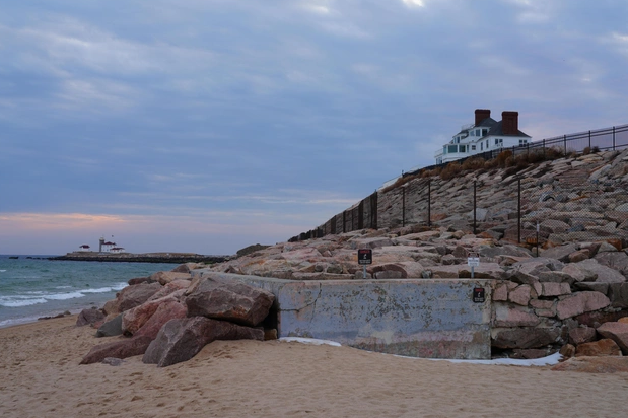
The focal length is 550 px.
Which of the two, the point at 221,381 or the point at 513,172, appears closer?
the point at 221,381

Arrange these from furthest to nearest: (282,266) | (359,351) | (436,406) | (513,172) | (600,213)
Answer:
(513,172) > (600,213) > (282,266) > (359,351) > (436,406)

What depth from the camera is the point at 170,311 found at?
33.0 feet

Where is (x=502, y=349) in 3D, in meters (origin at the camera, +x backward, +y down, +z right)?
(-9.37, 2.42, 3.25)

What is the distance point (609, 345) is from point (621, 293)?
165cm

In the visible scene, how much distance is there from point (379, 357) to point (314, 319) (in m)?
1.31

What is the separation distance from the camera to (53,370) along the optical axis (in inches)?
348

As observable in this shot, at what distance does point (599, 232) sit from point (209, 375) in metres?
12.4

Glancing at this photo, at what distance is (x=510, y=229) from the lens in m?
16.3

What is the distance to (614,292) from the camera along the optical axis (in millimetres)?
9821

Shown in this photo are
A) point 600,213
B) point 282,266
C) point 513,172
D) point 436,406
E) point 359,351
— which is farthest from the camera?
point 513,172

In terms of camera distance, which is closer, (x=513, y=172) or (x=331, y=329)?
(x=331, y=329)

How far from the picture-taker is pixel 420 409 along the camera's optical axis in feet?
19.1

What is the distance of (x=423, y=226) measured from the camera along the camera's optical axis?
1887cm

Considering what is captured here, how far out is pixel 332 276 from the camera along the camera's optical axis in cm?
1000

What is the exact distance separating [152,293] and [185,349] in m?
7.63

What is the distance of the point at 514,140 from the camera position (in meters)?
59.5

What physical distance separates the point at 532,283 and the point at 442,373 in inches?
119

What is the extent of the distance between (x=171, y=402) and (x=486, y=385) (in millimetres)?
3905

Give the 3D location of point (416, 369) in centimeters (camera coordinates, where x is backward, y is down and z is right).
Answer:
(-765, 226, 144)

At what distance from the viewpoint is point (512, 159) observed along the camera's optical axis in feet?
106

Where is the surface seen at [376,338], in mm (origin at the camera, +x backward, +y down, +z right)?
(-8950, 2128, 1034)

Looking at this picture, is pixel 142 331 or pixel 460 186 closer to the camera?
pixel 142 331
